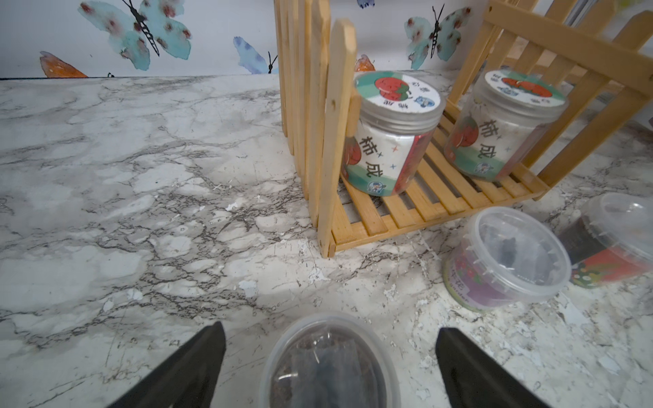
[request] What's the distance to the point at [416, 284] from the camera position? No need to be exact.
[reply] Somewhere near 21 cm.
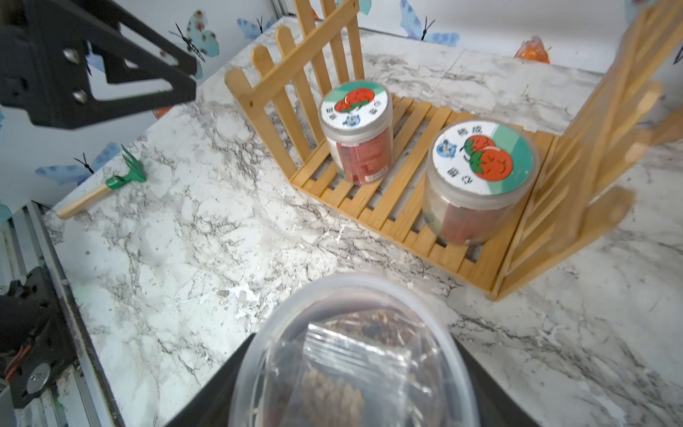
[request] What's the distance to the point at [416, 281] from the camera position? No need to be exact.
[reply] Somewhere near 27 cm.
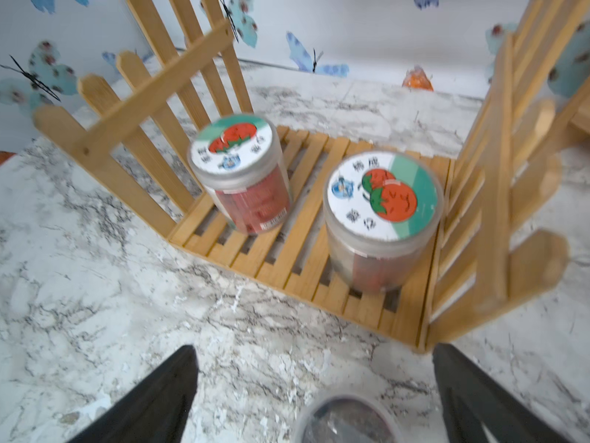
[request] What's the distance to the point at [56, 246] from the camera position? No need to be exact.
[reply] Somewhere near 34 cm.
